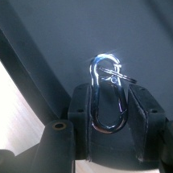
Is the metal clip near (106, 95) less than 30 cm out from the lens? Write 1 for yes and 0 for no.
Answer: 1
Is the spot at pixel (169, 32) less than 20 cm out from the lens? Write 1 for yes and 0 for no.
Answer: 1
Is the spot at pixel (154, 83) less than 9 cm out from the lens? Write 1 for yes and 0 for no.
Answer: 0
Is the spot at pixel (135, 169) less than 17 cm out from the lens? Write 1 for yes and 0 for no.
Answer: 1
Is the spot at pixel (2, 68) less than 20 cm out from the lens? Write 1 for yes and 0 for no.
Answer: 1
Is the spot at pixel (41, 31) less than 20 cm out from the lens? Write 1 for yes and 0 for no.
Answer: 1
